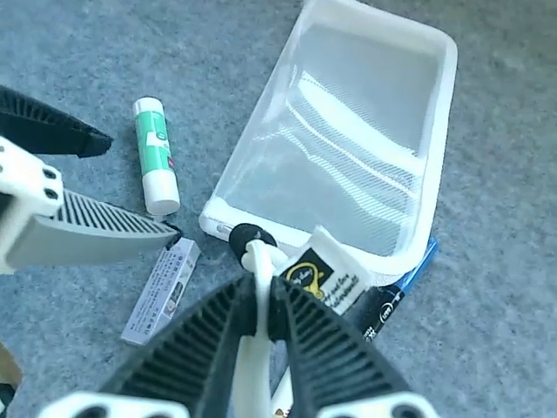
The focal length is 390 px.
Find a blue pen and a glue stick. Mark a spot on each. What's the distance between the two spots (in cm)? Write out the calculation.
Blue pen: at (405, 282), depth ≈ 22.5 cm
Glue stick: at (155, 157), depth ≈ 24.5 cm
Difference across the image ≈ 16.7 cm
Depth difference = 24.5 - 22.5 = 2.0 cm
Distance = sqrt(difference across the image^2 + depth difference^2) = sqrt(16.7^2 + 2.0^2) = 16.8 cm
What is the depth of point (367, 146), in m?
0.27
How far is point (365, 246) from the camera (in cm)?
24.0
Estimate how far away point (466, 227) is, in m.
0.25
